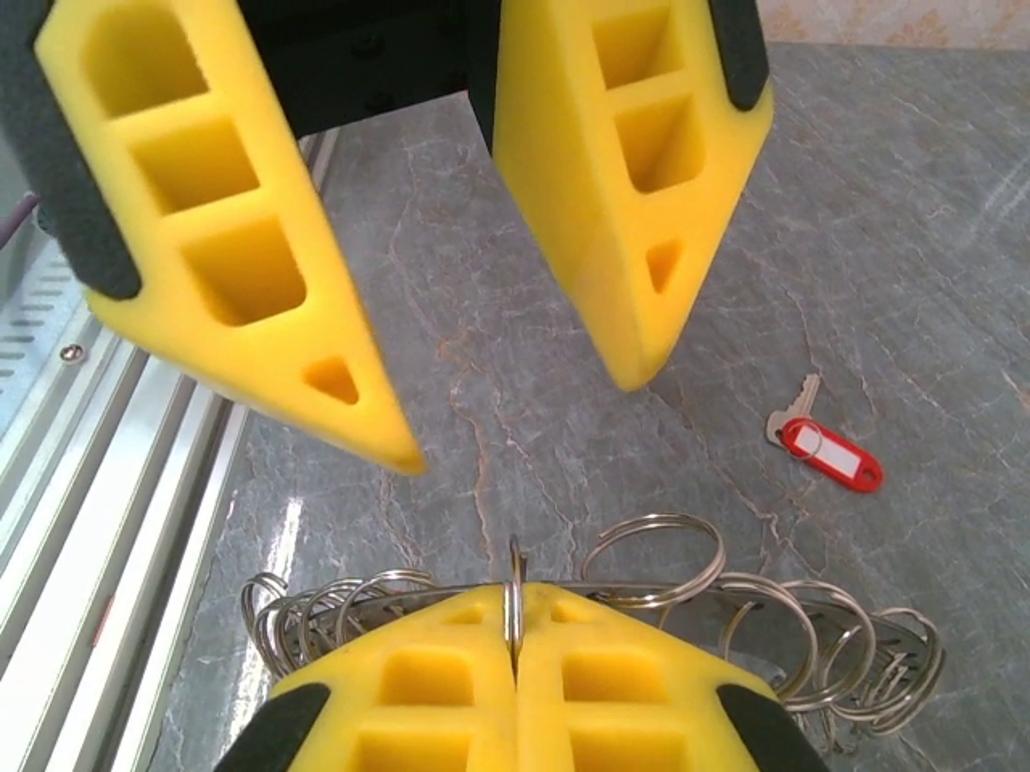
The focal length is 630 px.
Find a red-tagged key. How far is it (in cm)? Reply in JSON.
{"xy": [810, 443], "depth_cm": 29.6}
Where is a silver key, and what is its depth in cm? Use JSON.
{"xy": [799, 409], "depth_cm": 31.3}
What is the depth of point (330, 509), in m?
0.276
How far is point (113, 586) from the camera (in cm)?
25.5
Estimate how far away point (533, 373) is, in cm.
32.3
